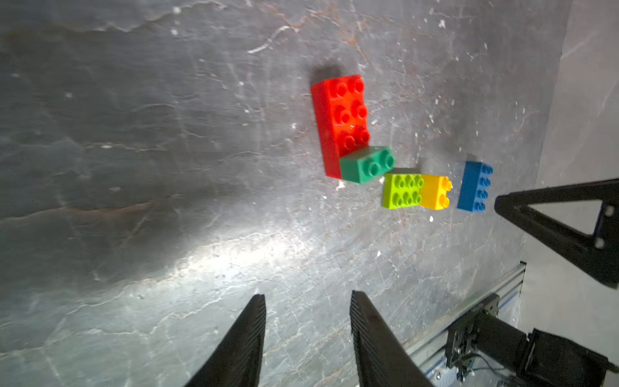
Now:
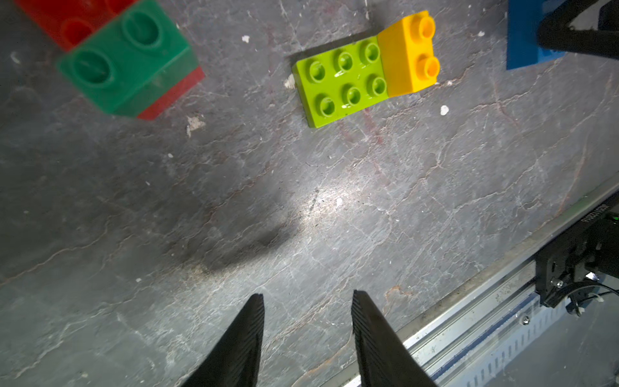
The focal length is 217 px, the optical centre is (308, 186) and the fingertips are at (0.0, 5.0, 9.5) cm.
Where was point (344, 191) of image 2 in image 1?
[382, 248]
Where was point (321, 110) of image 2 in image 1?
[397, 202]
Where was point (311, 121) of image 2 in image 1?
[387, 204]
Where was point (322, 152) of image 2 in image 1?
[381, 221]
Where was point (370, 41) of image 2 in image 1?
[420, 177]
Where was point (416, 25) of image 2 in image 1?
[444, 182]
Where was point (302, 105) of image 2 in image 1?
[382, 193]
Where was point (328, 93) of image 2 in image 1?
[399, 194]
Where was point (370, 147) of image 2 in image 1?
[400, 227]
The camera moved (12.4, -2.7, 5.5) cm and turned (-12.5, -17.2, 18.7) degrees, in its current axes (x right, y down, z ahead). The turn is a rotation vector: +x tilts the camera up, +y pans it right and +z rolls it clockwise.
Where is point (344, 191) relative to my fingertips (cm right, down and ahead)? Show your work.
Same point in image 1: (382, 248)
Lens distortion: small
With the camera's turn undone = (382, 248) rotated by (12.5, 17.2, -18.7) degrees = (473, 164)
Disparity in x = 473 - 344 = 129 px
Pixels from centre = 473 - 308 = 165 px
Depth = (focal length · move right - pixels from centre · move ahead) / disparity = (217 · 12.4 - 165 · 5.5) / 129 = (2690.8 - 907.5) / 129 = 1783.3 / 129 = 13.8 cm
Right of the camera = (x - centre x) · depth / focal length = (344 - 308) · 13.8 / 217 = 2.3 cm
Down from the camera = (y - centre y) · depth / focal length = (191 - 186) · 13.8 / 217 = 0.3 cm
From the fingertips = (right, down, depth) - fingertips = (2.3, 0.3, 13.8) - (0.0, 5.0, 9.5) = (2.3, -4.7, 4.3) cm
If I closed now, would that point be between the fingertips? no
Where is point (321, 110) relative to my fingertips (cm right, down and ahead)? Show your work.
Same point in image 1: (397, 202)
Lens distortion: small
With the camera's turn undone = (397, 202) rotated by (12.5, 17.2, -18.7) degrees = (482, 105)
Disparity in x = 482 - 321 = 161 px
Pixels from centre = 482 - 308 = 174 px
Depth = (focal length · move right - pixels from centre · move ahead) / disparity = (217 · 12.4 - 174 · 5.5) / 161 = (2690.8 - 957) / 161 = 1733.8 / 161 = 10.8 cm
Right of the camera ≈ 0.7 cm
Down from the camera ≈ -3.5 cm
From the fingertips = (right, down, depth) - fingertips = (0.7, -3.5, 10.8) - (0.0, 5.0, 9.5) = (0.7, -8.5, 1.3) cm
If I closed now, would that point be between the fingertips? no
